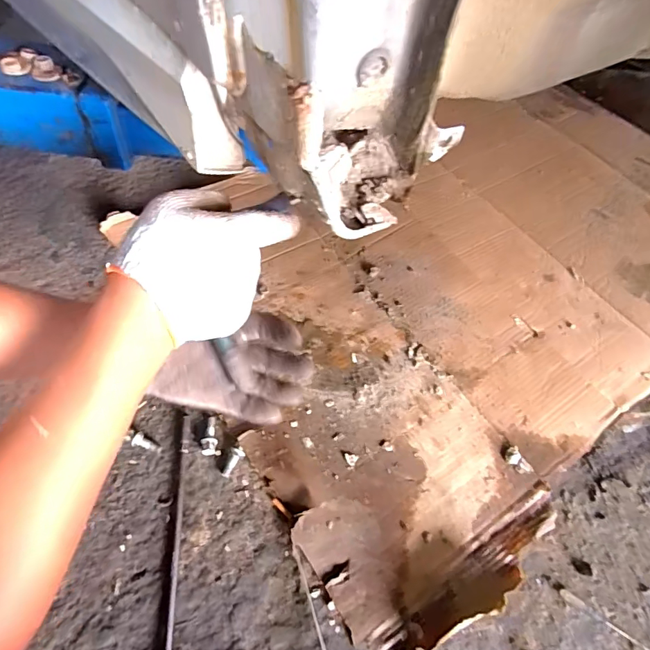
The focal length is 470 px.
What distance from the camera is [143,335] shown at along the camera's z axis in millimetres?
310

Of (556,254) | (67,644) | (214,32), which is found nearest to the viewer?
(214,32)

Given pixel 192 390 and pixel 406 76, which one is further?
pixel 192 390

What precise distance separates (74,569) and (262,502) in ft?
0.75

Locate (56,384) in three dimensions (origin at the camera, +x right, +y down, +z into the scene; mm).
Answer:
(-166, 37, 288)

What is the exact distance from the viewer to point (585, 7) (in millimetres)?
364

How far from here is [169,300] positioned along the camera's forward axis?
34.1cm

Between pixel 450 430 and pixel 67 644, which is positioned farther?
pixel 450 430

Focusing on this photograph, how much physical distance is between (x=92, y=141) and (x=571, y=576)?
0.76 metres

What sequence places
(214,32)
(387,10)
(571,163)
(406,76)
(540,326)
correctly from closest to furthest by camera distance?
(214,32), (387,10), (406,76), (540,326), (571,163)

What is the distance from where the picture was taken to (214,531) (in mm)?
582

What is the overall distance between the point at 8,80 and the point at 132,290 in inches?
13.72

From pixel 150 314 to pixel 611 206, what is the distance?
0.94 m

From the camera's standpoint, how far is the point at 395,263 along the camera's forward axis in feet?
2.66

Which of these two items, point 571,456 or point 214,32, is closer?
point 214,32

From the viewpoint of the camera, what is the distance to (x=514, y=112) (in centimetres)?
108.8

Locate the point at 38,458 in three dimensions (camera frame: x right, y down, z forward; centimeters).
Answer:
(-17.1, 8.0, 27.9)

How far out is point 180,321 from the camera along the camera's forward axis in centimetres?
35.0

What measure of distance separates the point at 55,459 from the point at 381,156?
31.9cm

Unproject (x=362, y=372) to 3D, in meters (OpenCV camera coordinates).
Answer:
(0.054, 0.070, 0.691)

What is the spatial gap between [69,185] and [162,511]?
2.121 feet

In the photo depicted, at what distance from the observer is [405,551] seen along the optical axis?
58.1 cm

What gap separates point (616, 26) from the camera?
16.00 inches
